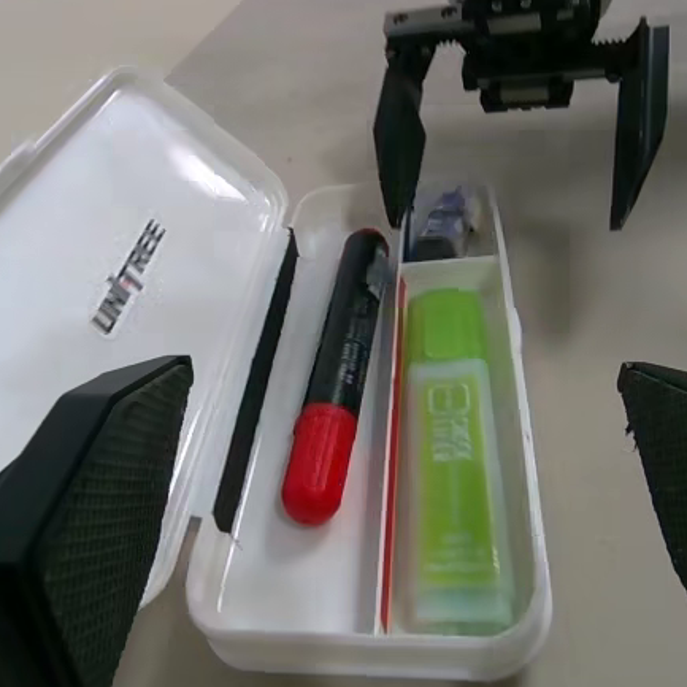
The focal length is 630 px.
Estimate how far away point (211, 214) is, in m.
0.222
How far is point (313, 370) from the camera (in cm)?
21.3
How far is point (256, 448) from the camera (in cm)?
20.5
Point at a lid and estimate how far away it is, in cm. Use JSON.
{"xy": [124, 241], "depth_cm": 19.1}
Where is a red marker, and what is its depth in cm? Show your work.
Pixel: (326, 424)
Edges: (311, 371), (363, 382)
Size in pixels = √((363 - 311)² + (382 - 371)²) = 53 px
True size ≈ 1.8 cm
Depth = focal length × true size / size in pixels = 630 × 1.8 / 53 = 21.4 cm
